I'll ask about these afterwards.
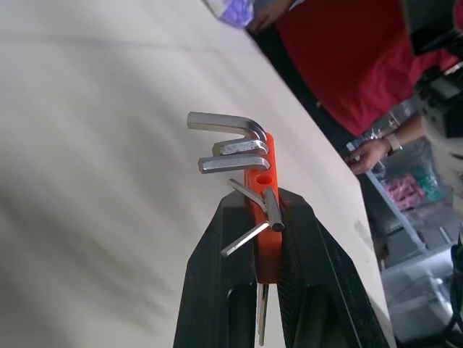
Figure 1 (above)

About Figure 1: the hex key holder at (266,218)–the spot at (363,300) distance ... 0.028 m
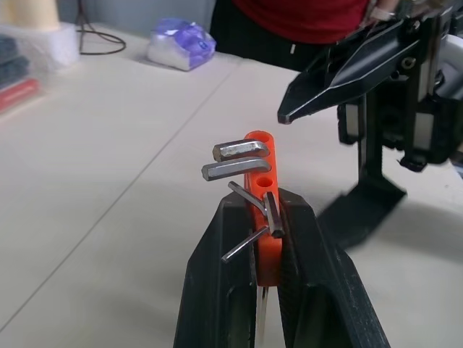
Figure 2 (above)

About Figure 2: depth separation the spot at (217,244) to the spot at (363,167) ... 0.097 m
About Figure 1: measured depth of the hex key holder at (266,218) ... 0.074 m
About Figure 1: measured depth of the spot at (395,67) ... 0.697 m
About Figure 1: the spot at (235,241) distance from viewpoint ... 0.066 m
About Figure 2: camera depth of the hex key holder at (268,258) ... 0.073 m
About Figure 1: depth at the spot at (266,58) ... 0.732 m
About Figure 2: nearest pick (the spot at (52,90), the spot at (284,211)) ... the spot at (284,211)
